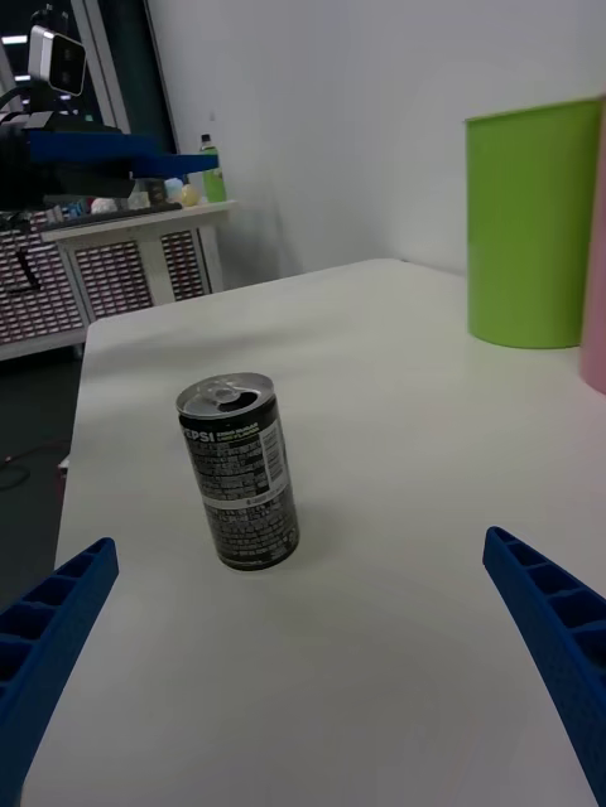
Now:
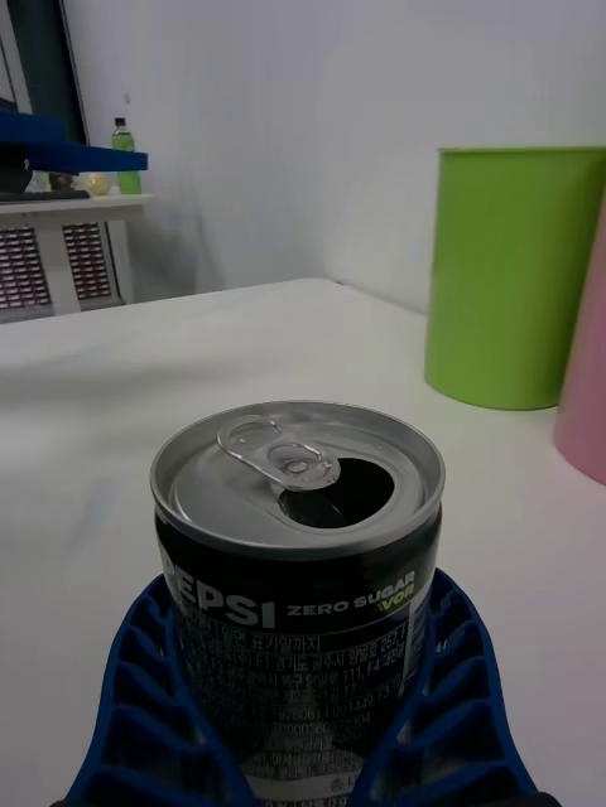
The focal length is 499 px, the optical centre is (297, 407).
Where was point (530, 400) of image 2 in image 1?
[562, 340]
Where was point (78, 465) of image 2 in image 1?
[173, 406]
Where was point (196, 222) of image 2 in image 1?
[276, 221]
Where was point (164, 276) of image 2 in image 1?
[251, 276]
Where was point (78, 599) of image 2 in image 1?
[173, 483]
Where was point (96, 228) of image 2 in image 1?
[189, 235]
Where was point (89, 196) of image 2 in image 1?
[181, 207]
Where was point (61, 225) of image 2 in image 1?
[159, 235]
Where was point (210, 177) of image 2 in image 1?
[285, 177]
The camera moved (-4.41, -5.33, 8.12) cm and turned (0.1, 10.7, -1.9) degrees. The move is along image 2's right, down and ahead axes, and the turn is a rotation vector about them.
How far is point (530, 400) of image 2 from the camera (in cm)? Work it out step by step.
In image 1: (562, 340)
Lens distortion: small
Corrected for the turn = (562, 340) rotated by (-0.1, -10.7, 1.9) degrees = (454, 353)
Disparity in x = 454 - 530 = -76 px
Pixels from centre = 454 - 297 = 157 px
Depth = (focal length * move right - pixels from centre * move ahead) / disparity = (499 * (-4.41) - 157 * 8.12) / (-76) = (-2200.59 - 1274.84) / (-76) = -3475.43 / (-76) = 45.7 cm
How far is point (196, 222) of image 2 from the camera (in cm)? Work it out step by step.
In image 1: (276, 221)
Lens distortion: small
Corrected for the turn = (276, 221) rotated by (-0.1, -10.7, 1.9) degrees = (187, 215)
Disparity in x = 187 - 196 = -9 px, too small to triangulate
Depth: about 156.6 cm
